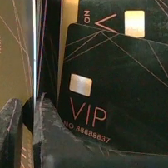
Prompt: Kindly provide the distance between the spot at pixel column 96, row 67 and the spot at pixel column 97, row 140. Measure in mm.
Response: 35

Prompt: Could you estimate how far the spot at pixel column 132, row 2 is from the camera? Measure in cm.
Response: 15

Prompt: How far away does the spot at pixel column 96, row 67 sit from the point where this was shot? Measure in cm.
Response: 16

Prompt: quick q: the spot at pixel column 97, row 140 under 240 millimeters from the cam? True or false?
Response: True

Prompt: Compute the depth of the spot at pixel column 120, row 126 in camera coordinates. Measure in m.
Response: 0.17

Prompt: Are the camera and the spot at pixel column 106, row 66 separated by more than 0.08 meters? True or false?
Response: True

